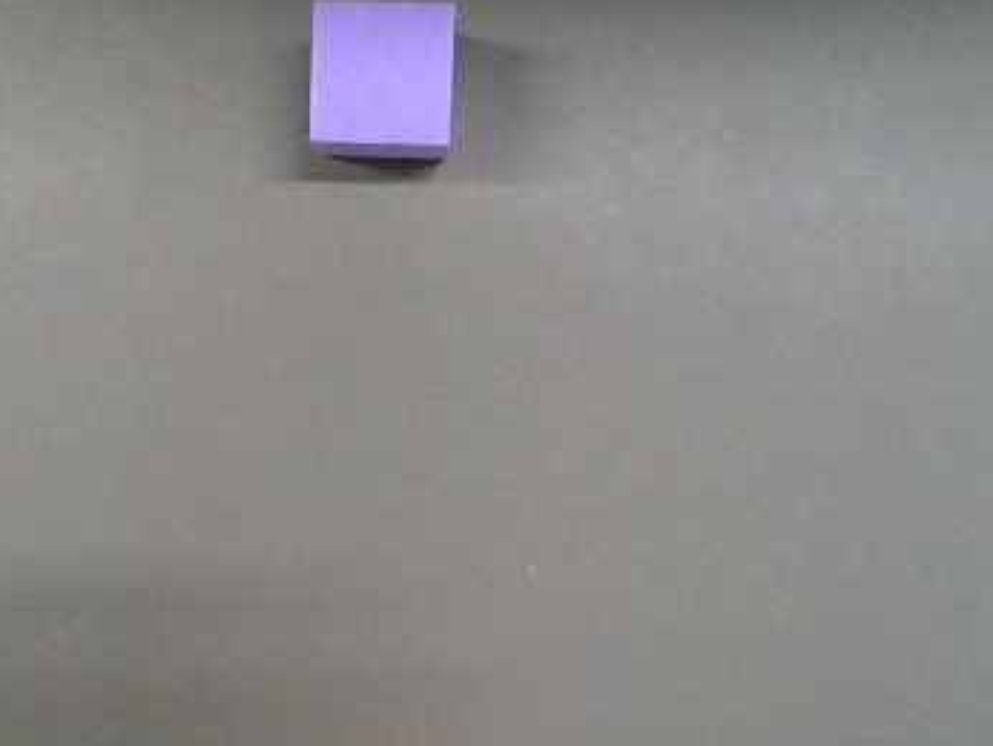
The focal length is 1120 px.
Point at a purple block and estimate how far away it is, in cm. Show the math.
Position in the image: (386, 55)
Endpoints: (379, 155), (385, 0)
Apparent span = √((385 − 379)² + (155 − 0)²) = 155 px
True span ≈ 6.4 cm
Depth = focal length × true span ÷ apparent span = 1120 × 6.4 ÷ 155 = 46.2 cm
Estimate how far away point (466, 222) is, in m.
0.541
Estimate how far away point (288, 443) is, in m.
0.563
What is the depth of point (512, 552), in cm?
56.4
